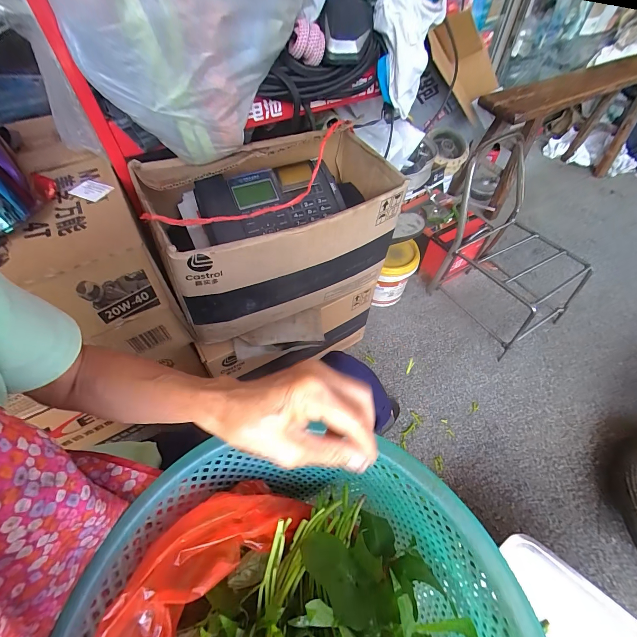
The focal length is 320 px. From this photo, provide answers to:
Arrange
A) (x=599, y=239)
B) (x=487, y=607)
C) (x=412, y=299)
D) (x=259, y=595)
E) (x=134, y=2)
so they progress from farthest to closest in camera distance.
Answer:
(x=599, y=239)
(x=412, y=299)
(x=134, y=2)
(x=259, y=595)
(x=487, y=607)

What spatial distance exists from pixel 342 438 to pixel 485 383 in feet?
2.327

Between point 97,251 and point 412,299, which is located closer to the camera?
point 97,251

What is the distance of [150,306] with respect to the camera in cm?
48.9

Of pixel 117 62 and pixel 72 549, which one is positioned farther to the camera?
pixel 117 62

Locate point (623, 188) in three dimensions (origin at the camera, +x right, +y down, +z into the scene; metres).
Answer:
(1.242, -0.529, 1.288)

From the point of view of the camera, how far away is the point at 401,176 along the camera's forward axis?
514mm

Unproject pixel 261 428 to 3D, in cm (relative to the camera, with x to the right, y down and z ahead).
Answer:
(-4.0, 7.8, 22.3)

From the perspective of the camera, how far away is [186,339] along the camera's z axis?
0.591m

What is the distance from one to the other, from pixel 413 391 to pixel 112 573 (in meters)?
0.677

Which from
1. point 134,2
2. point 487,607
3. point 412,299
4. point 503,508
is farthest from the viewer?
point 412,299

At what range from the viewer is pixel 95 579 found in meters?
0.261

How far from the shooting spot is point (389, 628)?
25.6cm

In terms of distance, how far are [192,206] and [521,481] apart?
870 millimetres

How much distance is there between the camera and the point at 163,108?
0.419m

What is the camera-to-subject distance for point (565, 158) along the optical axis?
1.396 metres

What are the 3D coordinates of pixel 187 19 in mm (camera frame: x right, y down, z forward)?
(-162, -369, 390)

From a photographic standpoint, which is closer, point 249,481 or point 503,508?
point 249,481

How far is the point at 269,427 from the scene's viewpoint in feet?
0.731

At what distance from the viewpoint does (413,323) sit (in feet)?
3.049

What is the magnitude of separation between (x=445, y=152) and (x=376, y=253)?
0.710 m

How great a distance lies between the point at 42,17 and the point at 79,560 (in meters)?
0.573

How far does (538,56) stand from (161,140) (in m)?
1.630
